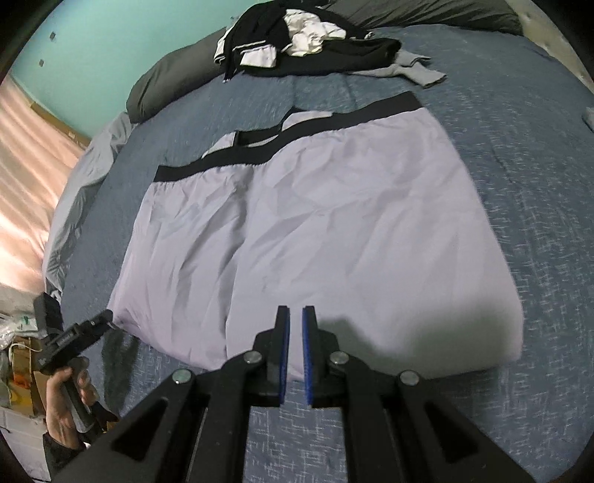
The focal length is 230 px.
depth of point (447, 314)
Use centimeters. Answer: 12.5 centimeters
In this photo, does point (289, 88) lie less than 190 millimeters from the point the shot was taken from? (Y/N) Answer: N
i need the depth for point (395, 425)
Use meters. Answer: 0.059 meters
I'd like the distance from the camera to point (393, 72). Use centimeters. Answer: 28.6 centimeters
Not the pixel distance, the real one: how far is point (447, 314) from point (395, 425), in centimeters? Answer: 9.4 centimeters
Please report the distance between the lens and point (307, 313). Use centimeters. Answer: 11.8 centimeters
